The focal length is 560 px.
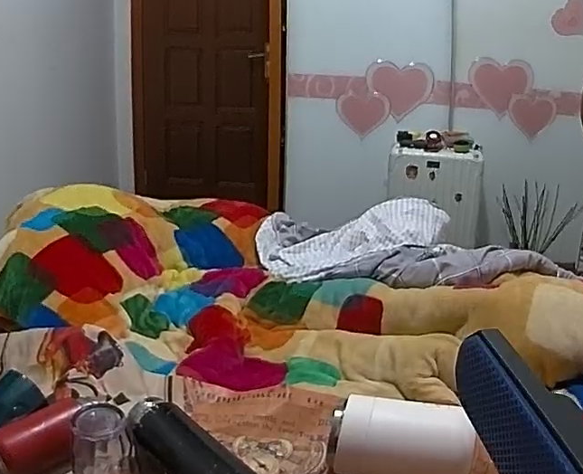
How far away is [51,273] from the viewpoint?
94.9 centimetres

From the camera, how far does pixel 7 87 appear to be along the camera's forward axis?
6.381 ft

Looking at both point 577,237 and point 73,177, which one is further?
point 73,177

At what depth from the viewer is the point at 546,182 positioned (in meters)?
2.229

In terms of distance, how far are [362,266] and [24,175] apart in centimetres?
168.8

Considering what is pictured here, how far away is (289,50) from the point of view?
2.240 m

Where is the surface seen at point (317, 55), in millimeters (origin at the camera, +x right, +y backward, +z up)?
(119, -2236, 745)

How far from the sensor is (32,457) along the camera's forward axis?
0.482 meters

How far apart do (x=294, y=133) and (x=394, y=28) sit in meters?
0.616

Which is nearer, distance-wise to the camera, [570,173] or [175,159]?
[570,173]

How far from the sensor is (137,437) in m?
0.516

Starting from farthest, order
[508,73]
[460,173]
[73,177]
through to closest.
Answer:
[73,177] → [508,73] → [460,173]

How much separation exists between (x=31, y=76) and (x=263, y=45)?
124.0 cm

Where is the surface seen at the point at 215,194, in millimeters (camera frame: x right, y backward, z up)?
(-427, -3129, 241)

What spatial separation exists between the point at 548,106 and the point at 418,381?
1768mm

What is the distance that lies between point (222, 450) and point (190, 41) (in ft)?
8.980

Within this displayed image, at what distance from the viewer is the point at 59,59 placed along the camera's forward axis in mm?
2319

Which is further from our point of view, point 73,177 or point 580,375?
point 73,177

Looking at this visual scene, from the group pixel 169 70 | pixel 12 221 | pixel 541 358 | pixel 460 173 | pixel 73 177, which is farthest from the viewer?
pixel 169 70

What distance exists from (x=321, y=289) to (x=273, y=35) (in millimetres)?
1476

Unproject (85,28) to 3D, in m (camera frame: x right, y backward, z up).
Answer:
(-1.027, -2.540, 1.045)

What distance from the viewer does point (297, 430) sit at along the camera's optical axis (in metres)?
0.701

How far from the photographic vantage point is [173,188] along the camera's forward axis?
3.160m
